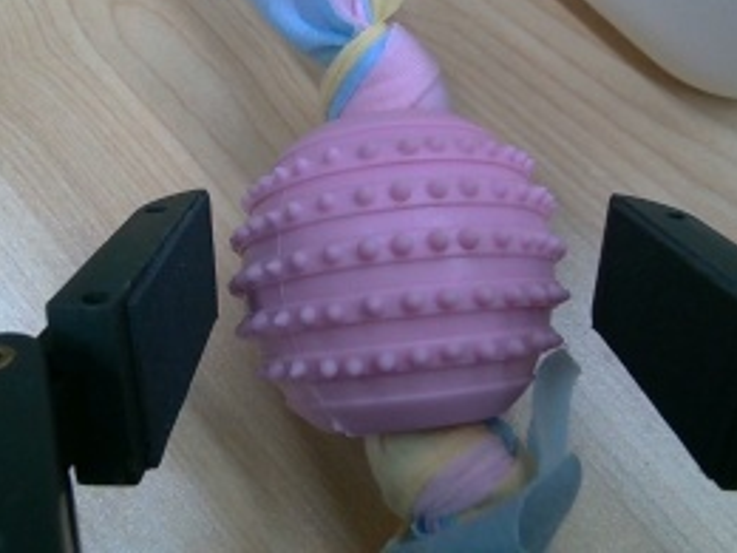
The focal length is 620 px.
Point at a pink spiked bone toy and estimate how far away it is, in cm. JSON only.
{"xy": [395, 245], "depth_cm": 7.2}
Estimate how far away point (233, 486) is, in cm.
12.2
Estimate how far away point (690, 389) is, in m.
0.077
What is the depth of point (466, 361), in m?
0.071
